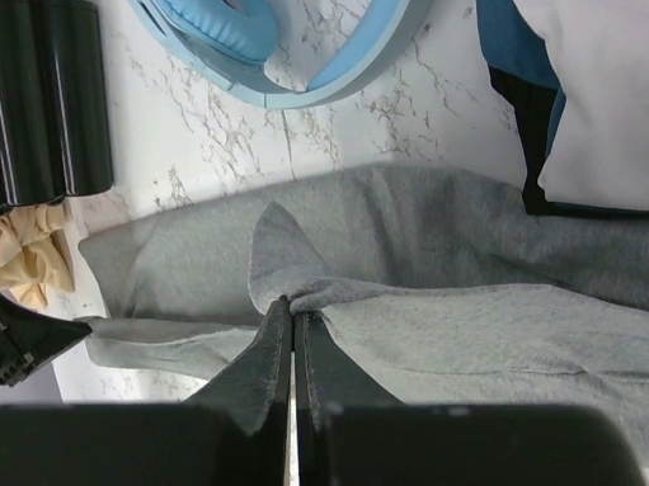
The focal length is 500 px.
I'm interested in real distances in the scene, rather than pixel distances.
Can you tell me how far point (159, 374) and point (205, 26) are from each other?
1.407ft

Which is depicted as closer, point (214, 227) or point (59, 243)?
point (214, 227)

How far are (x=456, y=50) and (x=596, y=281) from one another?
151 mm

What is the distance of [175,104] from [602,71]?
0.361m

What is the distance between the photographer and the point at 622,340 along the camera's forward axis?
0.805 ft

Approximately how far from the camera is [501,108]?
0.948 ft

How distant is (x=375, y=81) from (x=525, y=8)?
119mm

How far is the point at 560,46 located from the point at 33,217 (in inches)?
23.69

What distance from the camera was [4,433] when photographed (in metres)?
0.032

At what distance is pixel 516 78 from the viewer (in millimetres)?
263

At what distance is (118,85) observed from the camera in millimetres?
501

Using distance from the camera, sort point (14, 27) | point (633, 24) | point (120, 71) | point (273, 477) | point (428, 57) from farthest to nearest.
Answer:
point (120, 71)
point (14, 27)
point (428, 57)
point (633, 24)
point (273, 477)

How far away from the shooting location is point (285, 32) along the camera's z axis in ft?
1.193

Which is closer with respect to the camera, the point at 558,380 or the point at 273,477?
the point at 273,477

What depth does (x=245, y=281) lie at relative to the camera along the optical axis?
450 mm

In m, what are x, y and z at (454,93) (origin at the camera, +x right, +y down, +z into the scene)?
(0.078, -0.090, 0.302)

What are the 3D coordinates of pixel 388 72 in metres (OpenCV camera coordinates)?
(0.041, -0.110, 0.324)

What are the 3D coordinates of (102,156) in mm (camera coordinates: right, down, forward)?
(-237, -92, 516)

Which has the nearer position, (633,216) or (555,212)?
(633,216)

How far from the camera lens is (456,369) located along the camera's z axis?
28.5 centimetres

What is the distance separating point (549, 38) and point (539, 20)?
0.034 ft

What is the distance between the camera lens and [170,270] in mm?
522

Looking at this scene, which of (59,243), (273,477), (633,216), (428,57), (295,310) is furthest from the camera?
(59,243)
